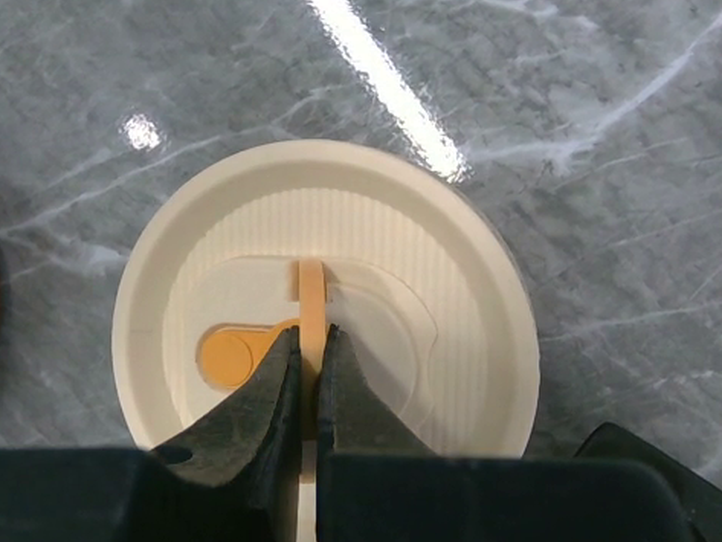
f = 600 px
Please tell me the depth of the surface at (499, 75) as seen from the camera. Measure in millimeters.
225 mm
Give me the range from the camera to the surface at (81, 22). Measure in millimeters.
249 mm
Checking: how far is the surface at (161, 249) from my camera right now, in millimeters?
160 mm
Distance from the surface at (390, 240) to the surface at (217, 364), in millimeters?
56 mm
what depth is the surface at (422, 332) at
Measure in millimeters.
155 mm
Can you tell how far the surface at (165, 452) is from the camera, in millimeters?
75 mm
The surface at (217, 364): more than 200 mm from the lens or not?
No
Between the surface at (81, 22) and the surface at (165, 452), what's the distance, in millimeters?
236 mm
